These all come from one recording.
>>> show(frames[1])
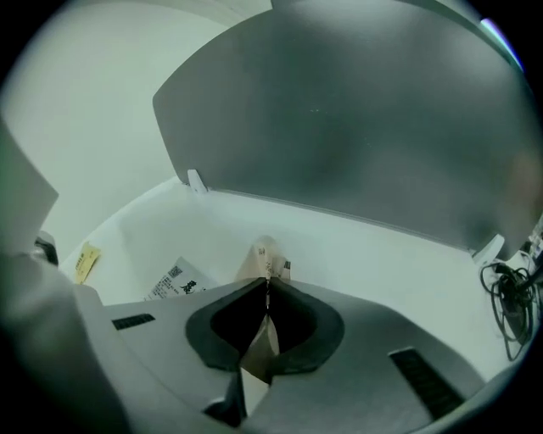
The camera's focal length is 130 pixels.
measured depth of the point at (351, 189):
0.13 metres
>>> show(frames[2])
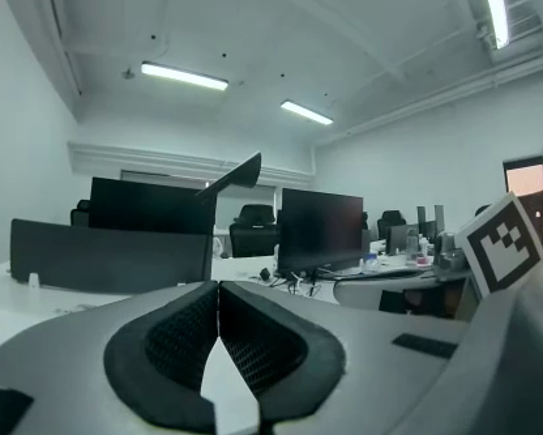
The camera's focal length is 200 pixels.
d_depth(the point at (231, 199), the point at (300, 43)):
1.98 metres
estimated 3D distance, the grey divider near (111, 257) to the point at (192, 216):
0.43 metres
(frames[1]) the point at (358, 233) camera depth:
0.14 metres
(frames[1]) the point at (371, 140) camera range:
0.09 metres
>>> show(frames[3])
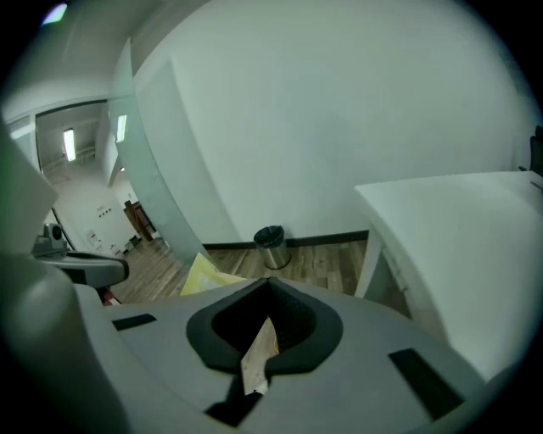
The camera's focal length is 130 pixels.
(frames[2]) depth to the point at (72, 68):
1.49 metres
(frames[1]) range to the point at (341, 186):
0.14 metres
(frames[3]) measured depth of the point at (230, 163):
0.93 metres
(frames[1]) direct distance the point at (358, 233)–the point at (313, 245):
0.06 metres
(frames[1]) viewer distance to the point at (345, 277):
0.10 metres
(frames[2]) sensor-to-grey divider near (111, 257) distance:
0.57 metres
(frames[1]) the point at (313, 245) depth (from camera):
0.14 metres
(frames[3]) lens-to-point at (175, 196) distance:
1.29 metres
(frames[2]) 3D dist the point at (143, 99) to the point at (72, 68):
1.43 metres
